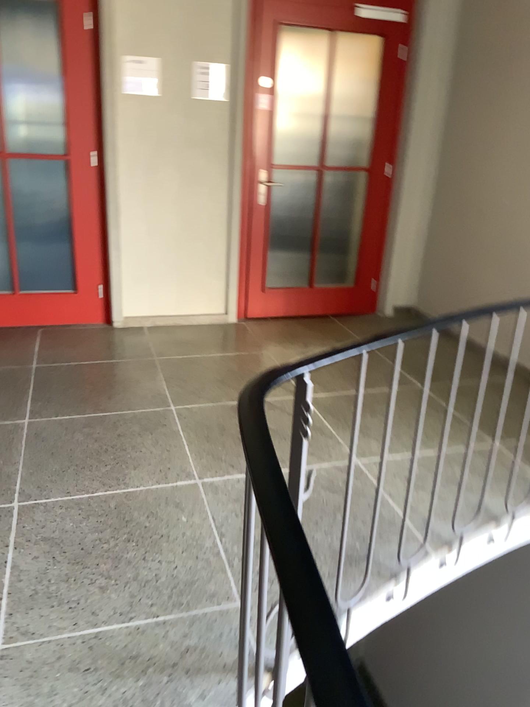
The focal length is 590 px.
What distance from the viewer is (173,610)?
5.85 feet

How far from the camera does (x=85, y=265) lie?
3984 millimetres

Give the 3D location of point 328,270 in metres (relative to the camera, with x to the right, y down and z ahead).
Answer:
(0.53, -0.68, 4.99)

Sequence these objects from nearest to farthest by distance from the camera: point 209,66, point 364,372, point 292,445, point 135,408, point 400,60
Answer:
point 292,445, point 364,372, point 135,408, point 209,66, point 400,60

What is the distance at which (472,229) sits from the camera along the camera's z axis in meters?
4.06

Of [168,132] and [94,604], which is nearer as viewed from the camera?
[94,604]

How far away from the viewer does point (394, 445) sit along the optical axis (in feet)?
8.98

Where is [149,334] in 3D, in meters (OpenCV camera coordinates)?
(-0.79, -0.12, 4.01)

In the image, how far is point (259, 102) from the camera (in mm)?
3930

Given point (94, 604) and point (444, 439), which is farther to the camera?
point (444, 439)

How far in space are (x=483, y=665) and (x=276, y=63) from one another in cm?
430

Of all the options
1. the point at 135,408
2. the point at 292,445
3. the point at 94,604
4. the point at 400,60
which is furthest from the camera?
the point at 400,60

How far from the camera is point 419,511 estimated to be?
2.41m

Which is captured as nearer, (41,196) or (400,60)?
(41,196)

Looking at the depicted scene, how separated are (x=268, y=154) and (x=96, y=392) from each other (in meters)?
2.04

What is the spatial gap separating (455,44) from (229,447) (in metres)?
3.28

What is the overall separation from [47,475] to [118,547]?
21.8 inches

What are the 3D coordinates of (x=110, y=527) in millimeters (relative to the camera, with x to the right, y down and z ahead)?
(-559, 632, 2127)

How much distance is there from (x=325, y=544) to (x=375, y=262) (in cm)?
291

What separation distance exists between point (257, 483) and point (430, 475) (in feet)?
5.79

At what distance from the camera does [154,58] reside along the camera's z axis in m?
3.61

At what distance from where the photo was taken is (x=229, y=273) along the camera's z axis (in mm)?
4242

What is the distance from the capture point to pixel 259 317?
4469 mm
